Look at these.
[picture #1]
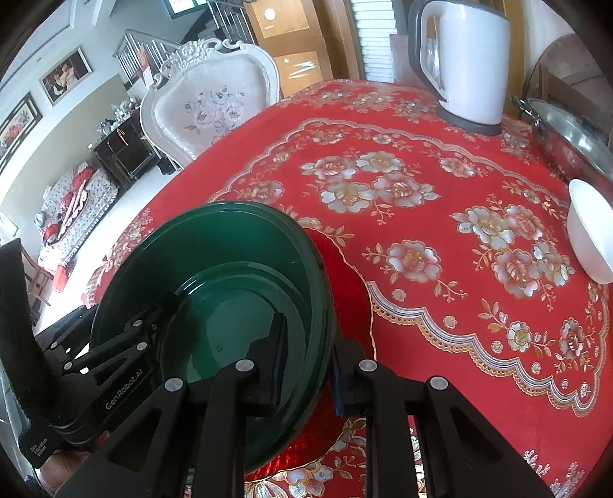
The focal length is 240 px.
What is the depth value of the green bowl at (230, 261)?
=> Approximately 18.4 centimeters.
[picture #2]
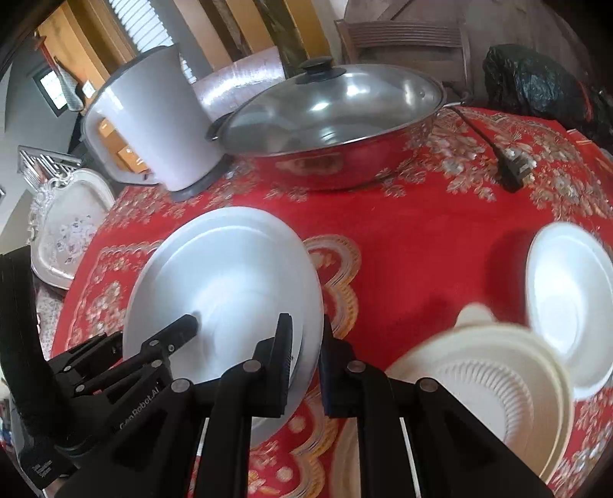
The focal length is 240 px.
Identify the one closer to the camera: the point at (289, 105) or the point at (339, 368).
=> The point at (339, 368), it seems.
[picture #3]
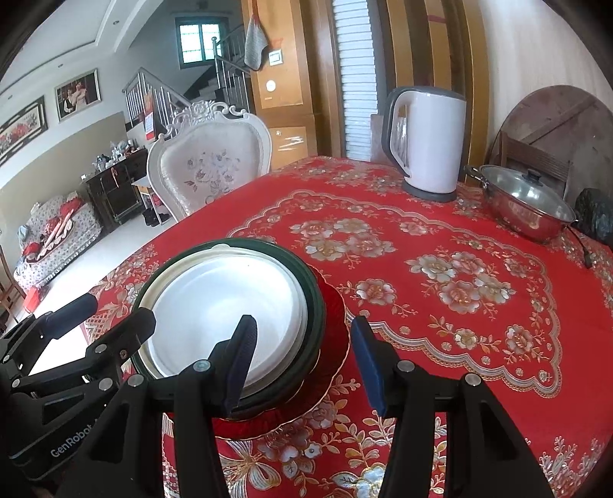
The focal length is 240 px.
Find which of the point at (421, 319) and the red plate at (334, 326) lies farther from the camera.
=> I'd go with the point at (421, 319).
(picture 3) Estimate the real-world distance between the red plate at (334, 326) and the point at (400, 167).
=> Estimated: 40.4 centimeters.
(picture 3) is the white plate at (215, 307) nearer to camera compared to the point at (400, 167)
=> yes
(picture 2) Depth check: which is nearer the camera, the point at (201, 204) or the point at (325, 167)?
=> The nearer one is the point at (325, 167).
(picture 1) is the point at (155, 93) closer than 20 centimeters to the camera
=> no
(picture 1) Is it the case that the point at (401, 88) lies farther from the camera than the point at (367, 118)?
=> yes
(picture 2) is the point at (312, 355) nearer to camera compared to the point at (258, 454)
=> yes
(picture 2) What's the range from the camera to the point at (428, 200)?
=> The point at (428, 200) sits about 20.1 centimeters away.
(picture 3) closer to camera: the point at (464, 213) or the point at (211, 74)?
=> The point at (464, 213), I think.
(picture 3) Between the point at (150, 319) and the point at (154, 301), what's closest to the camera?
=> The point at (150, 319) is closer.
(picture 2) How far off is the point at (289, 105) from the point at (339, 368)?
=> Estimated: 33.1 centimeters.
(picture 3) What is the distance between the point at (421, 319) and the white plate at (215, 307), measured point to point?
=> About 21.3 centimeters, straight-line.
